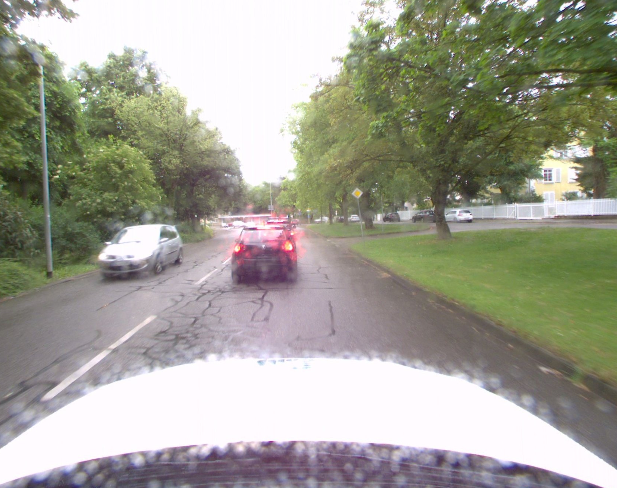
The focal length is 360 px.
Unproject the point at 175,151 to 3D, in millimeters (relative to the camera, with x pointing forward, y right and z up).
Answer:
(26590, -10376, 7072)

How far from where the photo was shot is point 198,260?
1480cm

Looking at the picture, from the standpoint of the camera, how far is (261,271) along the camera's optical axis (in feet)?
29.0

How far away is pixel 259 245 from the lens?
8837mm

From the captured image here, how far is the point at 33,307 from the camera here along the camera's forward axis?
6.94 meters

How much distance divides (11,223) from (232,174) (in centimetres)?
2711

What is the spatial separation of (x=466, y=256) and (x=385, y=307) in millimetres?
7195

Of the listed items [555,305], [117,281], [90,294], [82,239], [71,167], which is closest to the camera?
[555,305]

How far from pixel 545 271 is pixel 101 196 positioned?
55.5ft

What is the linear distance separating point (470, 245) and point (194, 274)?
11026 mm

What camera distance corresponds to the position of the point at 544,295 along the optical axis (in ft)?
20.9

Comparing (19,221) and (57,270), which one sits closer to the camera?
(19,221)

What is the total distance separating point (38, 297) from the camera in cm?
826

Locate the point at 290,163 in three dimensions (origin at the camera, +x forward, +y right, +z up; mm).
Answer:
(57461, -3171, 12898)

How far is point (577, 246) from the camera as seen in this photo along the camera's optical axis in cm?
1226

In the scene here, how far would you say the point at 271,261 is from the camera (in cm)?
887

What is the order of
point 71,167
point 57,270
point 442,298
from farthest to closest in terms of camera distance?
point 71,167 → point 57,270 → point 442,298

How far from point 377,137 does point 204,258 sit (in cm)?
910

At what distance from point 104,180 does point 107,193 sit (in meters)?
0.66

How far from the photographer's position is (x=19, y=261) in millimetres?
10546

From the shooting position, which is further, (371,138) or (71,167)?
(71,167)

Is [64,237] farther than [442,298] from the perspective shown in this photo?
Yes

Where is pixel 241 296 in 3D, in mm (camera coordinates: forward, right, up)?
(7587, -1453, -1082)
